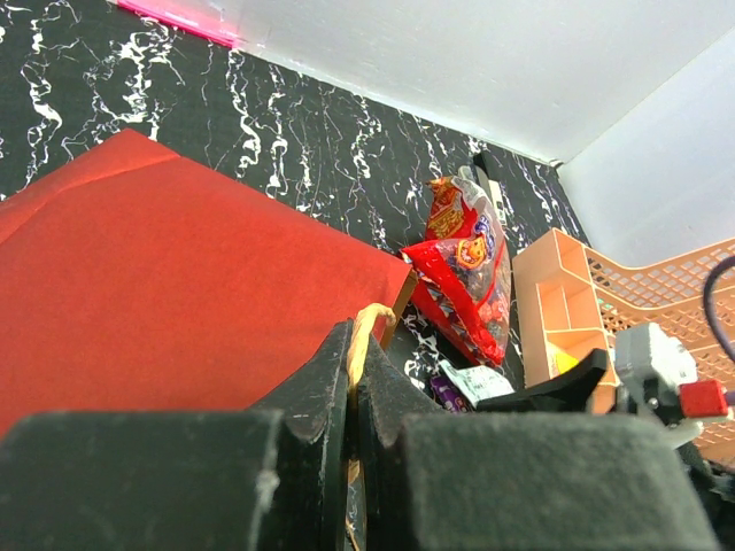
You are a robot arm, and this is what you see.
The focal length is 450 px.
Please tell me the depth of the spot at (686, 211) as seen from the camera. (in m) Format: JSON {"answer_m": 0.804}
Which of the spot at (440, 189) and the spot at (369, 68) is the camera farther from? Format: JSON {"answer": "spot at (369, 68)"}
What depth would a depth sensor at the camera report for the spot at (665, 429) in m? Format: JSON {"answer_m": 0.263}
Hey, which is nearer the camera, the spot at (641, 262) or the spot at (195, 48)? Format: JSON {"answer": "spot at (195, 48)"}
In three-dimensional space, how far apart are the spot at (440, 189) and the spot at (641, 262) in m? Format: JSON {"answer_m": 0.522}
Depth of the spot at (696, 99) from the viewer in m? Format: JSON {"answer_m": 0.825}
